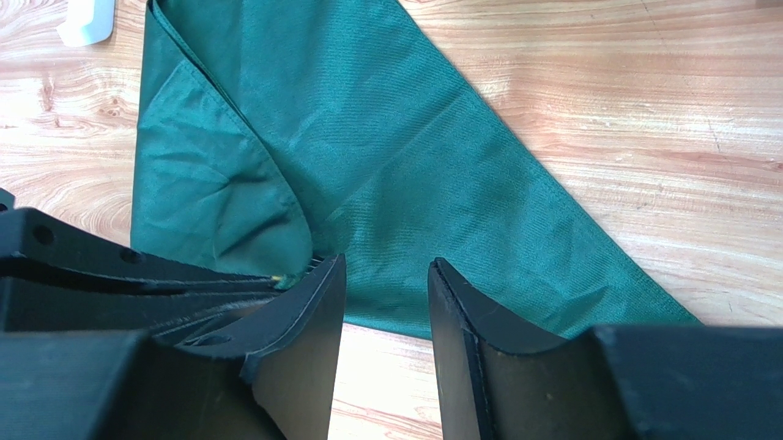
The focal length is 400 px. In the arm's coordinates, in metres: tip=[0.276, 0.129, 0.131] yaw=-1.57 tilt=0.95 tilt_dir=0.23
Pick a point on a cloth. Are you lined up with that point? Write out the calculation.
Cloth: at (327, 148)
Spot straight below the gripper: (442, 250)
Error right in the image ≈ -0.083 m
Error up in the image ≈ 0.073 m
Image right, in the arm's axes = (cos(yaw), sin(yaw)) = (cos(-1.57), sin(-1.57)) = (0.001, -1.000)
Image up, in the arm's axes = (-sin(yaw), cos(yaw)) = (1.000, 0.001)
Move = error right × image right + error up × image up = -0.083 × (0.001, -1.000) + 0.073 × (1.000, 0.001) = (0.073, 0.083) m
Target = tip + move = (0.276, 0.129) + (0.073, 0.083) = (0.349, 0.212) m
Length of the move = √(0.073² + 0.083²) = 0.111 m
Lined up (within 0.02 m)? 0.111 ≥ 0.02, so no
